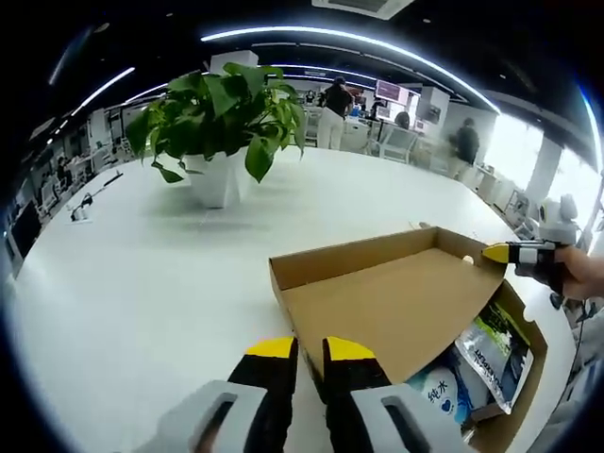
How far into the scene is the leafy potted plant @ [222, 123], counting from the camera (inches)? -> Approximately 9.2 in.
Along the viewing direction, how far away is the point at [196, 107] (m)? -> Approximately 0.205 m.
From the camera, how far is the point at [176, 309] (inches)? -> Approximately 8.2 in.
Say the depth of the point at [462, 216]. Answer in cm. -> Approximately 52.2 cm.
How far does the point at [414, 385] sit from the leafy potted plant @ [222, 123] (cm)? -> Approximately 40.8 cm.
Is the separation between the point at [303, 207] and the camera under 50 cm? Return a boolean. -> True
